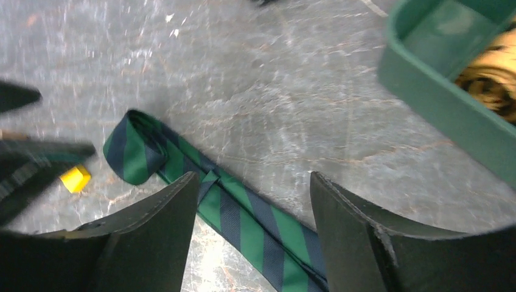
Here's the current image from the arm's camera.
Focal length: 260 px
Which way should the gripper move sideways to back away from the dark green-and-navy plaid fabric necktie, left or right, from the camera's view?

right

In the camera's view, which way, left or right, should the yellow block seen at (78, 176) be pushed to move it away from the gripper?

left

